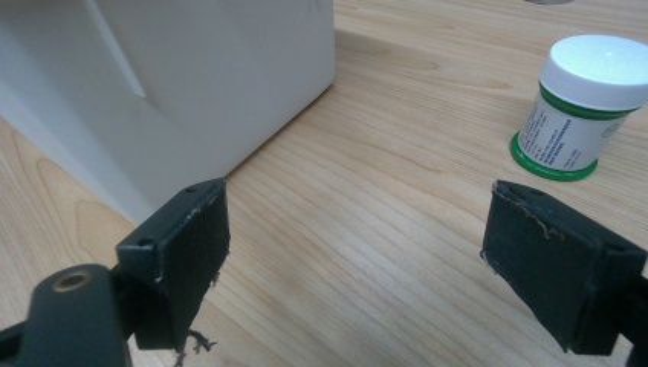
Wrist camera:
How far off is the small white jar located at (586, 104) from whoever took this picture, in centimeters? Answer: 13.2 centimeters
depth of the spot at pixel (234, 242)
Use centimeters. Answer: 15.5 centimeters
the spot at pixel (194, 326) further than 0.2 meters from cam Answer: No
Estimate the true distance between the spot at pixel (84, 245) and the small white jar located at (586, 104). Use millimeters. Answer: 232 millimeters
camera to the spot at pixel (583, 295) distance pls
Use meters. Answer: 0.064 meters
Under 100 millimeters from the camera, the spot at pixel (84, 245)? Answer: No
